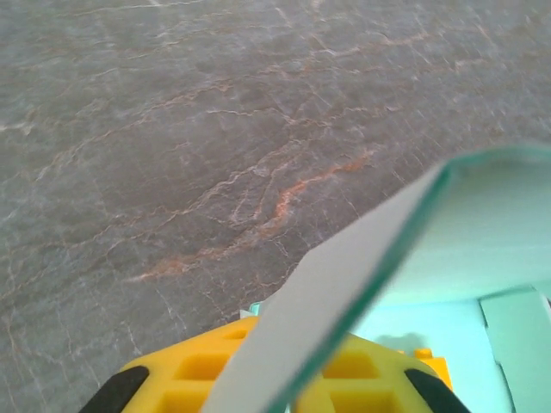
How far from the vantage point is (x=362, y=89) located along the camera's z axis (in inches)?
10.48

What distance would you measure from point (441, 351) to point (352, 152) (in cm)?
13.6

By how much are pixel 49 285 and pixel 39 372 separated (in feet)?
0.134

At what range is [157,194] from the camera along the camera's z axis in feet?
0.667

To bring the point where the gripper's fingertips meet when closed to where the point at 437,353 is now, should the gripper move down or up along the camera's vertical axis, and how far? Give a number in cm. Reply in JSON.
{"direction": "down", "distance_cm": 4.4}

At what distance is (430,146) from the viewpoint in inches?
10.11

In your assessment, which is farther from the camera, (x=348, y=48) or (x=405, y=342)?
(x=348, y=48)

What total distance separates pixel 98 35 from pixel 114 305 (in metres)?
0.190

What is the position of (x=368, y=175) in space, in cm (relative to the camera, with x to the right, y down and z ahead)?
(6.8, -2.2, 23.6)

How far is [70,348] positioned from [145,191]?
0.297ft

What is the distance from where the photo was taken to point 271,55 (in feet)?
0.860

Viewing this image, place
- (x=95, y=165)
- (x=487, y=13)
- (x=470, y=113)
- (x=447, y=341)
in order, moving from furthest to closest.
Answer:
(x=487, y=13)
(x=470, y=113)
(x=95, y=165)
(x=447, y=341)

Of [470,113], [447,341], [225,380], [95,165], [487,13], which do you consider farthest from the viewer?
[487,13]

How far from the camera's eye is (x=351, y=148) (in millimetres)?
243

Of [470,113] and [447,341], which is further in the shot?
[470,113]

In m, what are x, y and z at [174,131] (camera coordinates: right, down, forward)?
(-0.063, -0.050, 0.221)

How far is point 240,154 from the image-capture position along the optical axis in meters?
0.224

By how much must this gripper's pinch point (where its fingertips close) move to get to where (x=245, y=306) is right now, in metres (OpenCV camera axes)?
(-0.015, 0.021, 0.095)

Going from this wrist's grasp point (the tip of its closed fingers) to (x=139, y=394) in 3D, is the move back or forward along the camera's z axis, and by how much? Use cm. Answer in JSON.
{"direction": "back", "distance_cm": 3.8}

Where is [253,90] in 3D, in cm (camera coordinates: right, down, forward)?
(-1.3, -8.5, 24.6)

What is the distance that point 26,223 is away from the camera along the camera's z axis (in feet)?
0.601

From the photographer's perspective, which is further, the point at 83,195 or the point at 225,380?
the point at 83,195

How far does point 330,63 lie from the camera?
270 millimetres

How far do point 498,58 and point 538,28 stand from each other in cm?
8.0

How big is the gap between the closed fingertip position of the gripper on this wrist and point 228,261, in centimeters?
10.6

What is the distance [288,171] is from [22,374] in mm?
178

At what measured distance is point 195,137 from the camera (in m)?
0.223
